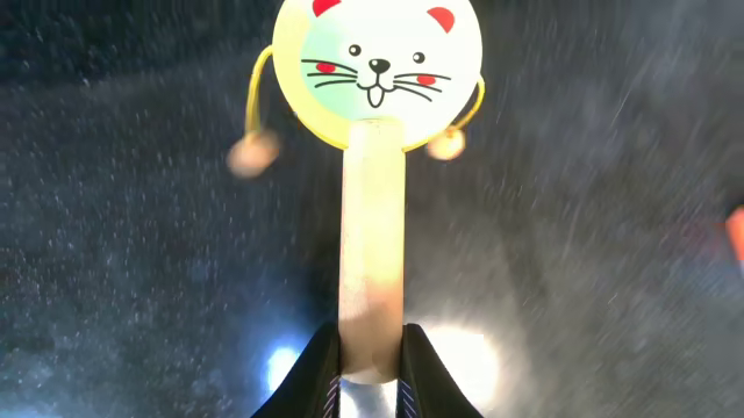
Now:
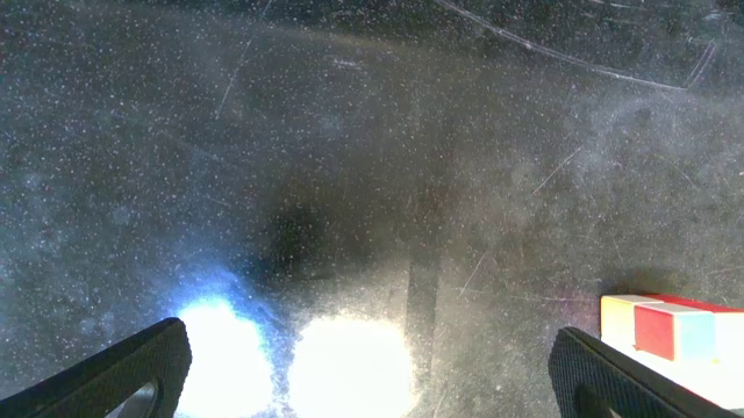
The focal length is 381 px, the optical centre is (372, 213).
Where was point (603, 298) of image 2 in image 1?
[735, 213]
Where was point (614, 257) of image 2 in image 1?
[733, 162]
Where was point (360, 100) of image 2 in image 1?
hidden
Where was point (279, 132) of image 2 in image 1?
hidden
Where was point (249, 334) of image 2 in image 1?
hidden
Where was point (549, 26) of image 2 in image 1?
out of view
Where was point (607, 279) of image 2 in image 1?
[731, 191]
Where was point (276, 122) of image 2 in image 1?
hidden
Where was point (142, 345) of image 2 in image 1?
on the gripper
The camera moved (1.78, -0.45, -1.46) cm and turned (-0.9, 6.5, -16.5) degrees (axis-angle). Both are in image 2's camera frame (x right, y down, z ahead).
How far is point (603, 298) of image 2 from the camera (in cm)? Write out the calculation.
In image 1: (735, 213)
Lens distortion: small
With the camera's turn undone = (735, 213) rotated by (0.9, -6.5, 16.5) degrees = (648, 295)
Shift in x = 648 - 603 = 45 px
Pixels from centre = 648 - 372 = 276 px
Depth = (focal length * move right - pixels from centre * move ahead) / shift = (381 * 1.78 - 276 * (-1.46)) / 45 = (678.18 - (-402.96)) / 45 = 1081.14 / 45 = 24.0 cm
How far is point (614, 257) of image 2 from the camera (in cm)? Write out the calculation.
In image 1: (733, 162)
Lens distortion: small
With the camera's turn undone = (733, 162) rotated by (0.9, -6.5, 16.5) degrees = (659, 250)
Shift in x = 659 - 614 = 45 px
Pixels from centre = 659 - 372 = 287 px
Depth = (focal length * move right - pixels from centre * move ahead) / shift = (381 * 1.78 - 287 * (-1.46)) / 45 = (678.18 - (-419.02)) / 45 = 1097.2 / 45 = 24.4 cm
